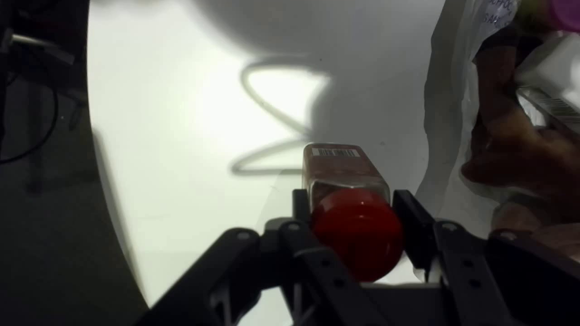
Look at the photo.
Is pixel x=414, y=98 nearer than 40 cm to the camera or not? yep
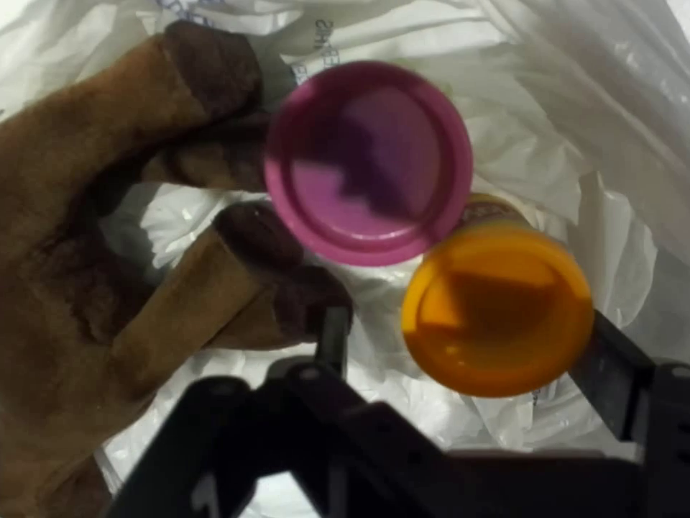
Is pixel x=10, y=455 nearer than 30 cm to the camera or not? yep
